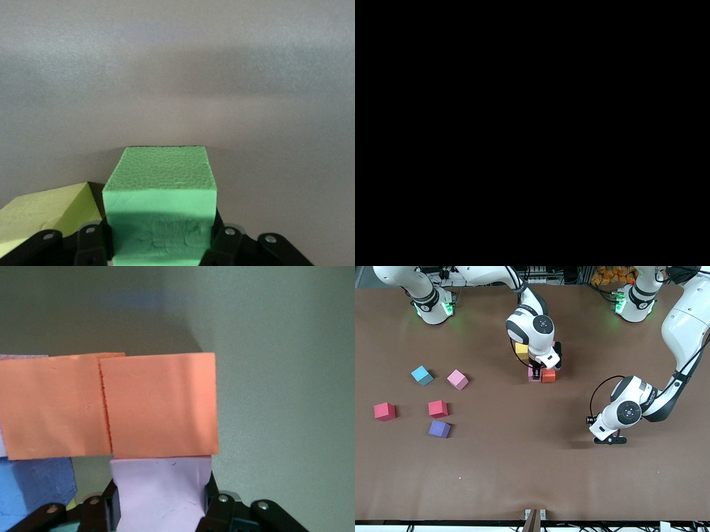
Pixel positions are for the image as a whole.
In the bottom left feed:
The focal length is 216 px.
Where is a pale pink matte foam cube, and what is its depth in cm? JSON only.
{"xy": [161, 493], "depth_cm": 12.6}
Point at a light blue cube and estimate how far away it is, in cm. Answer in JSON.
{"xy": [33, 491], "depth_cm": 13.7}
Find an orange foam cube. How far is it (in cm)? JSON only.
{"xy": [158, 404], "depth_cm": 12.1}
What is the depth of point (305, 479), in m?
0.194
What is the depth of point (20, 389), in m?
0.119
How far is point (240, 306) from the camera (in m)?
0.164
